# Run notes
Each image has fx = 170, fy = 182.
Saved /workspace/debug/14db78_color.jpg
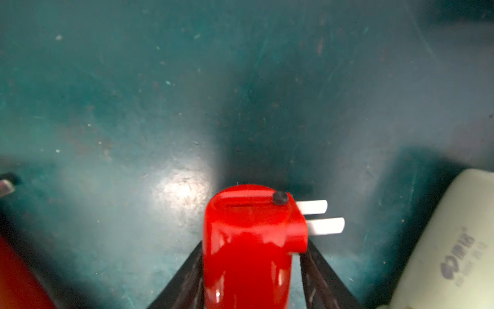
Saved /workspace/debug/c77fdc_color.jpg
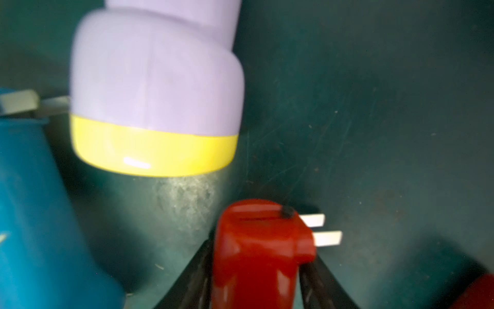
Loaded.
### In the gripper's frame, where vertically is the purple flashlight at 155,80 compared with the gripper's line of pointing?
0.083 meters up.

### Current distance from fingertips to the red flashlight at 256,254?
It's 0.033 meters.

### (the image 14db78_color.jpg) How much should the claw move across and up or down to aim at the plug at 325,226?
I'd say 0.038 meters right and 0.014 meters up.

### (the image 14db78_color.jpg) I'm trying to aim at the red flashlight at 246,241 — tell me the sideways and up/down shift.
Move 0.003 meters left and 0.031 meters up.

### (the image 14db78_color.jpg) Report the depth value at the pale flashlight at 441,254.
Depth: 0.076 meters.

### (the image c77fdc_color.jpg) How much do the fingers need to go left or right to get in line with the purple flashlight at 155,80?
It's 0.025 meters left.

